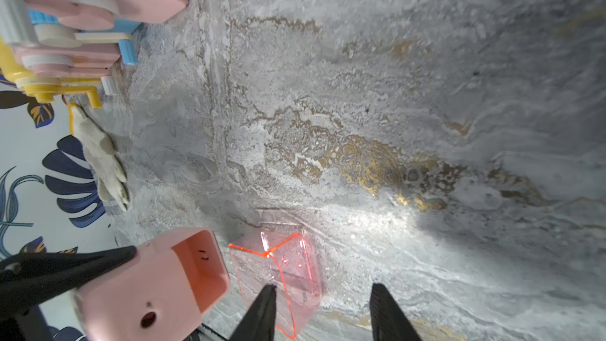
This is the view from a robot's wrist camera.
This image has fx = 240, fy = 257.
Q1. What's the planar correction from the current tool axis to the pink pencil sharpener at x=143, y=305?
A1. 10.9 centimetres to the left and 4.4 centimetres down

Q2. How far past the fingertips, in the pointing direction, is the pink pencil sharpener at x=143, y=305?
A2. 2.7 centimetres

